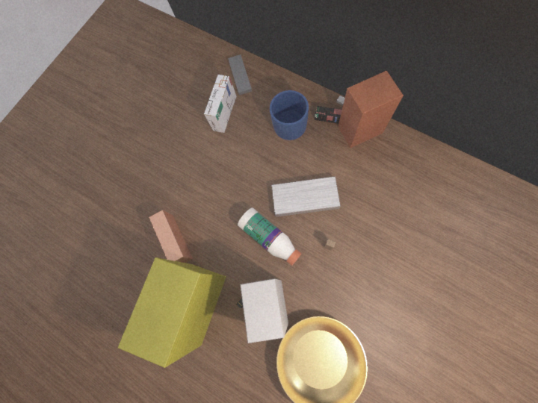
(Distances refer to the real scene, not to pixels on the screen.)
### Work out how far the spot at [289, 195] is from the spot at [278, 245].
approximately 10.8 cm

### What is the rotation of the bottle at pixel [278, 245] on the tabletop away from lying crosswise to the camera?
approximately 40 degrees

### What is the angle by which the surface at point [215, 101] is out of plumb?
approximately 89 degrees

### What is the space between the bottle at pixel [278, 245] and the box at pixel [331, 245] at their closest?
approximately 4.6 cm

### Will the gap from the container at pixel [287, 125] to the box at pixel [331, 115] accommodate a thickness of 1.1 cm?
yes

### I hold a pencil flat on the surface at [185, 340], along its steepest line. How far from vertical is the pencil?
approximately 0 degrees

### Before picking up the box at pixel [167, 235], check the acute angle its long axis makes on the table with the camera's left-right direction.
approximately 62 degrees

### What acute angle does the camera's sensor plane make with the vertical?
approximately 74 degrees

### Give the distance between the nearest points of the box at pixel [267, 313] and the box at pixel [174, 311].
approximately 6.2 cm

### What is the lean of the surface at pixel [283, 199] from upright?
approximately 90 degrees

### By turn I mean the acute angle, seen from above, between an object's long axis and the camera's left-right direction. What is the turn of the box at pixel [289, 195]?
approximately 6 degrees

